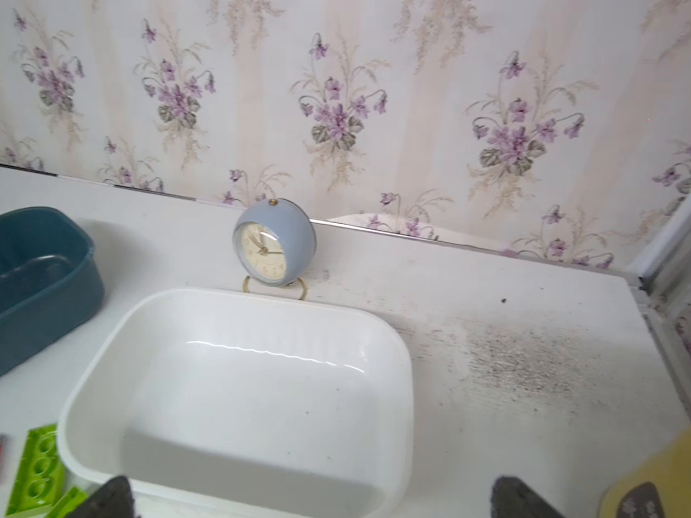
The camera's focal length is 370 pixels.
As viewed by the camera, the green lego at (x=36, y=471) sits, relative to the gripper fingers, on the left.
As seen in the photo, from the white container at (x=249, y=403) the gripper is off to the right.
